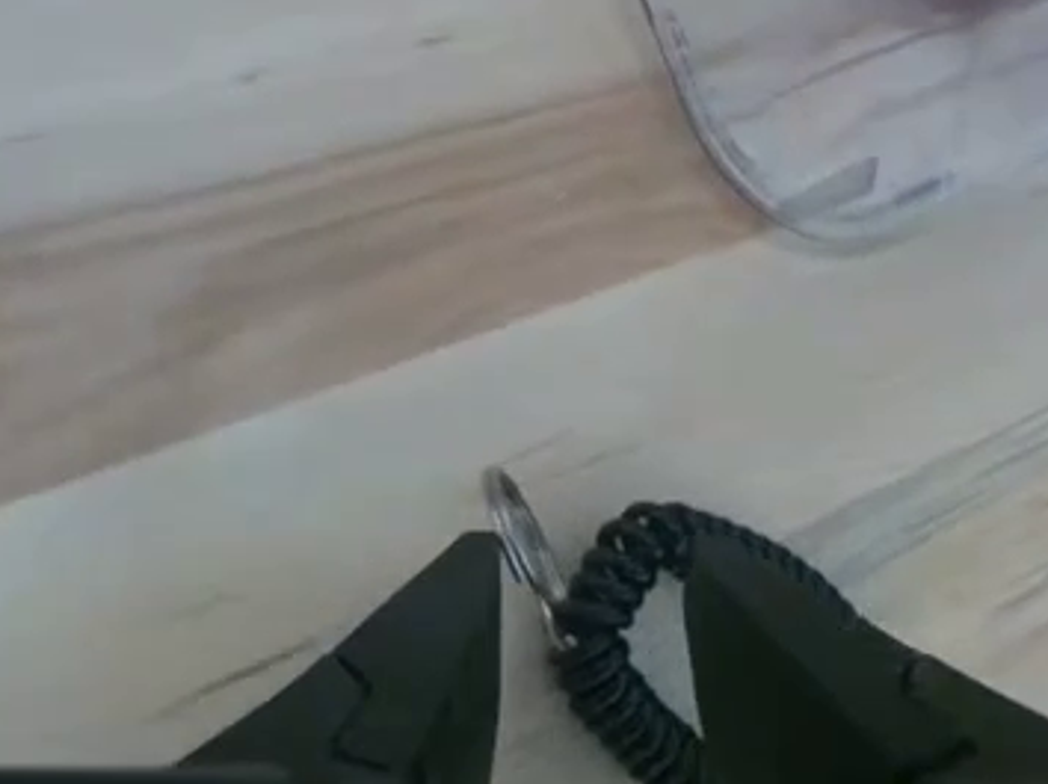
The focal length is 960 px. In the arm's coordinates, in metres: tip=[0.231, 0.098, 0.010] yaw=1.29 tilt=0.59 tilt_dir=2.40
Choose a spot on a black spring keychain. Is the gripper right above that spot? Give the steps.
Black spring keychain: at (614, 649)
Going straight down, the gripper lands at: (526, 583)
Error right in the image ≈ 0.011 m
Error up in the image ≈ -0.009 m
Image right, in the arm's axes = (cos(yaw), sin(yaw)) = (cos(1.29), sin(1.29)) = (0.277, 0.961)
Image up, in the arm's axes = (-sin(yaw), cos(yaw)) = (-0.961, 0.277)
Move = error right × image right + error up × image up = 0.011 × (0.277, 0.961) + (-0.009) × (-0.961, 0.277) = (0.012, 0.008) m
Goal = tip + move = (0.231, 0.098) + (0.012, 0.008) = (0.243, 0.106) m
Length of the move = √(0.012² + 0.008²) = 0.014 m
Lined up (within 0.02 m)? 0.014 < 0.02, so yes
